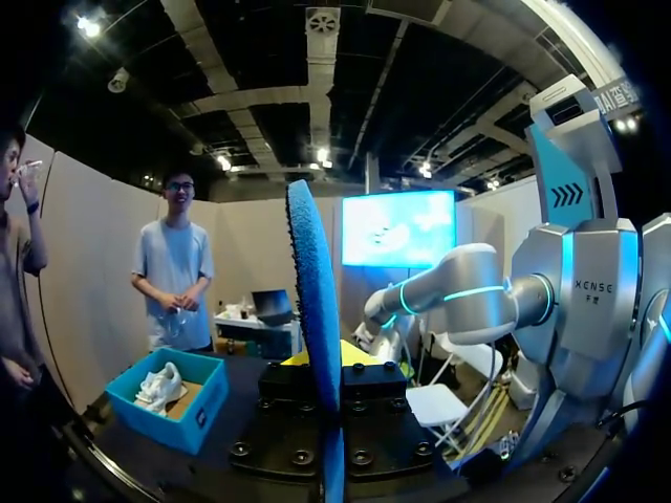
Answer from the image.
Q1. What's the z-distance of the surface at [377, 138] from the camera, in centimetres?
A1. 479 centimeters

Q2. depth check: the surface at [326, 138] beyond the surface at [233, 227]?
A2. Yes

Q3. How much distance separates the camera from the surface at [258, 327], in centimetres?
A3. 169 centimeters

